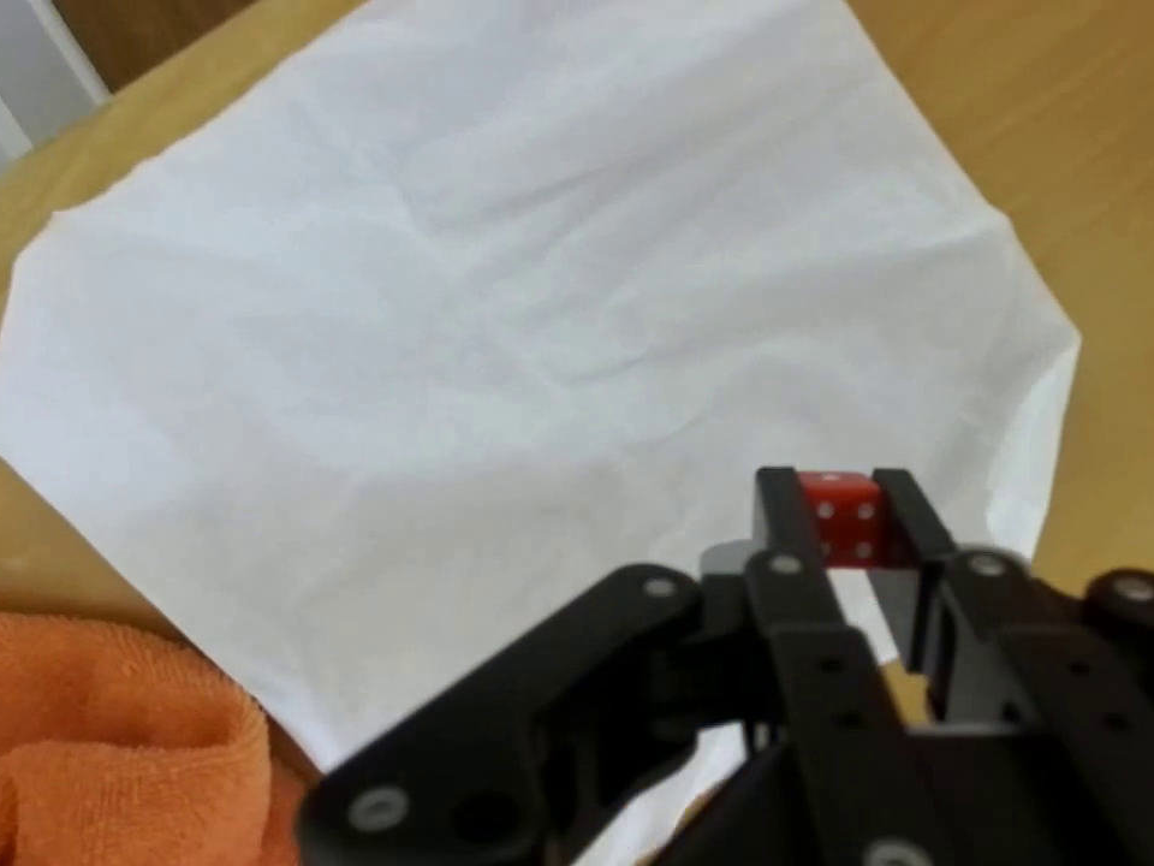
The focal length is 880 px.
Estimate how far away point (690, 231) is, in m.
0.20
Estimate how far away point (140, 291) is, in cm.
19.6
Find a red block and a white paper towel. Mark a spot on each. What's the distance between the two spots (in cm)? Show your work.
Red block: pixel (850, 518), depth ≈ 15.6 cm
White paper towel: pixel (474, 313), depth ≈ 19.9 cm
Offset across the image ≈ 8.7 cm
Depth offset = 19.9 - 15.6 = 4.3 cm
Total distance = sqrt(offset across the image^2 + depth offset^2) = sqrt(8.7^2 + 4.3^2) = 9.7 cm
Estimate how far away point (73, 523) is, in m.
0.20
